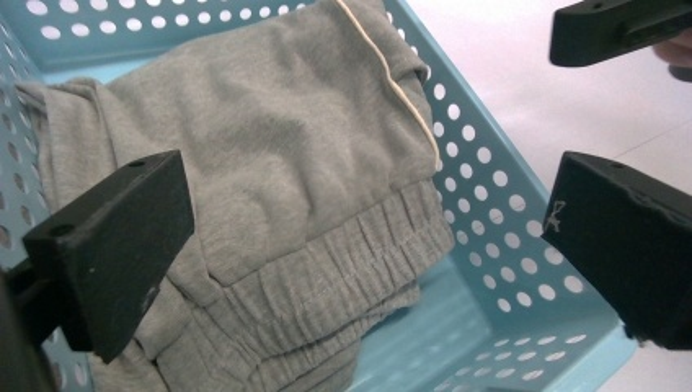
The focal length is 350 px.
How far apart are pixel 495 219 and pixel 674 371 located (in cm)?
18.3

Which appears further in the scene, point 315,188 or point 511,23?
point 511,23

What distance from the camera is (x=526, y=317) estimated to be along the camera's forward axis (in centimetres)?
18.9

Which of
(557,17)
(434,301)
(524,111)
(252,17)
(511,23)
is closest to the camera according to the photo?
(557,17)

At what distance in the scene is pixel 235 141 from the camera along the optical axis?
189 mm

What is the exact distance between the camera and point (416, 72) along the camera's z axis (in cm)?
19.6

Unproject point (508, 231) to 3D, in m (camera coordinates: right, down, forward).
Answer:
(0.086, 0.019, 0.184)

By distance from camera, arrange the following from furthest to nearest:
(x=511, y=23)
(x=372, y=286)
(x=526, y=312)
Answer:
(x=511, y=23) → (x=526, y=312) → (x=372, y=286)

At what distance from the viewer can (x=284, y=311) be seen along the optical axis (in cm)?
15.3

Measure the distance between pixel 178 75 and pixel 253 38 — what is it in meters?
0.052

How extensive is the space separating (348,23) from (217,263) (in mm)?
149

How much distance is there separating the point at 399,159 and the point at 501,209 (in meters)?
0.060

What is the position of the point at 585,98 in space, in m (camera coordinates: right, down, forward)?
(0.250, -0.100, 0.363)

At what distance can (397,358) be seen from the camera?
19.0cm

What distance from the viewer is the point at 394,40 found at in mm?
192

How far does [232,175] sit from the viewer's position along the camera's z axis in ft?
0.587

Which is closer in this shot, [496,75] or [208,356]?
[208,356]

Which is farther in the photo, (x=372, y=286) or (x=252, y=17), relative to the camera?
(x=252, y=17)

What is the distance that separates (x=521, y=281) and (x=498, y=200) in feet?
0.148

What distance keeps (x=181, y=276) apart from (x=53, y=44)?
0.177m

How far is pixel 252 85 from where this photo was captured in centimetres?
20.7

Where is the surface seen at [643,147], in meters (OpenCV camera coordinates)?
(0.299, -0.047, 0.350)

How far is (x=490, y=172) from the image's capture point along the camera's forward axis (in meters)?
0.184
